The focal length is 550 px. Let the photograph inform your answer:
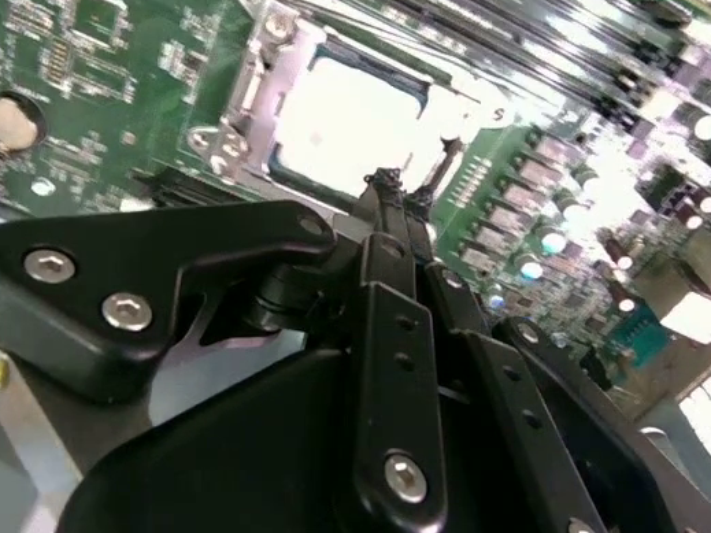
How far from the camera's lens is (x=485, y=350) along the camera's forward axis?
9.7 cm

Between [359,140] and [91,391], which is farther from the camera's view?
[359,140]

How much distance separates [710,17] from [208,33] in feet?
0.503

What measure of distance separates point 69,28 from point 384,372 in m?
0.173

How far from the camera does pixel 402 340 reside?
88 mm

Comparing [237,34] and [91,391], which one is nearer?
[91,391]

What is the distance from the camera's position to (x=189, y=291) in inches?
3.46

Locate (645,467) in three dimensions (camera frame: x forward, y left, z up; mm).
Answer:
(91, -48, -33)

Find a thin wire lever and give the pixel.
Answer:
[369, 17]

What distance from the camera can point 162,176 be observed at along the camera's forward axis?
20.1cm

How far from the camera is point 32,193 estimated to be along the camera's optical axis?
0.215 meters

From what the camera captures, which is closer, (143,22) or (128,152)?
(143,22)

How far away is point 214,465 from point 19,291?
32 millimetres

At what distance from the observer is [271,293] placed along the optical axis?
4.20 inches

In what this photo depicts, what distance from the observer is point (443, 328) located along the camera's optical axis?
108 millimetres

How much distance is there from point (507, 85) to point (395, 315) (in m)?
0.126

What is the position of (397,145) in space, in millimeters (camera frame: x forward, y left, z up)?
(193, -15, 43)

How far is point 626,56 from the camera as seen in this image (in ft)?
0.584
